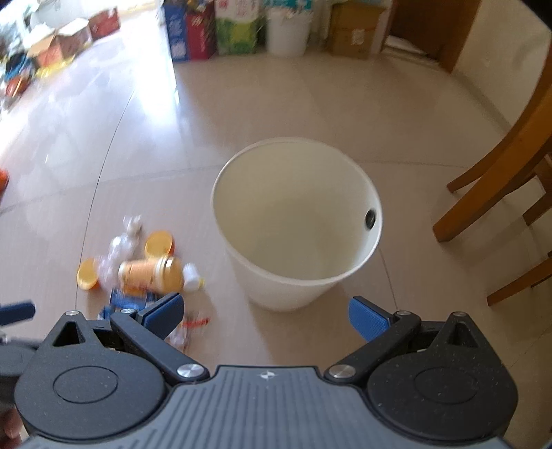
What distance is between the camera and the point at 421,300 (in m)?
0.365

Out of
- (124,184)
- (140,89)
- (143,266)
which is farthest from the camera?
(140,89)

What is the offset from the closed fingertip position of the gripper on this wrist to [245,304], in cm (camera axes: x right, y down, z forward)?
(-4.3, 9.5, 22.7)

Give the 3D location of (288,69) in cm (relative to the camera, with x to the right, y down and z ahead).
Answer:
(7.2, -60.1, 69.8)

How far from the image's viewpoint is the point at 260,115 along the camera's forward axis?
1.839 feet

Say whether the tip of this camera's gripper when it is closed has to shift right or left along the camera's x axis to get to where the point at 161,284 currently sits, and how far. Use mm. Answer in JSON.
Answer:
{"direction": "left", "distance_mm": 174}

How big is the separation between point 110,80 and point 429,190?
1.385 m

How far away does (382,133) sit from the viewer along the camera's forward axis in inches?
22.17

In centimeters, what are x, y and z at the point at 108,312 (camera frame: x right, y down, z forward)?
(-28.1, 14.9, 28.6)

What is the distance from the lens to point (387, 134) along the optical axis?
0.563 m

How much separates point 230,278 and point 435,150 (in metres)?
0.742

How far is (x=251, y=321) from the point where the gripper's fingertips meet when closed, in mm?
248

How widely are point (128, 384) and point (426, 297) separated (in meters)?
0.507

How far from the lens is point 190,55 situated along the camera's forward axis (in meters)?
0.696

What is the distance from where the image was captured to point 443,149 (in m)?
0.568

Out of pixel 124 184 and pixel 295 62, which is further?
pixel 295 62

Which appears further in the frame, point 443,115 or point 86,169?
point 443,115

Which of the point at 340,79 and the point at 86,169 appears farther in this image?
the point at 340,79

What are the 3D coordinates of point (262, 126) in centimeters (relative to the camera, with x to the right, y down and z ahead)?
(-2.0, -26.2, 54.1)

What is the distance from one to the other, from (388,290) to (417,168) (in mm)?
382

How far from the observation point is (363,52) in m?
0.760

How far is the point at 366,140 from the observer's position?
0.542 m

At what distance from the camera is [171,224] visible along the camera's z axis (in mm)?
414

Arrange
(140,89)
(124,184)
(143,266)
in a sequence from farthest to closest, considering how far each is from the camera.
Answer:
(140,89) → (124,184) → (143,266)

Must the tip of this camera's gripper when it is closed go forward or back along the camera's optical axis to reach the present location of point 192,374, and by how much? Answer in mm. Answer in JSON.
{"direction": "back", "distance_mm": 77}

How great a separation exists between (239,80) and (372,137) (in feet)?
1.577

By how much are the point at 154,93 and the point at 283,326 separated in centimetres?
83.5
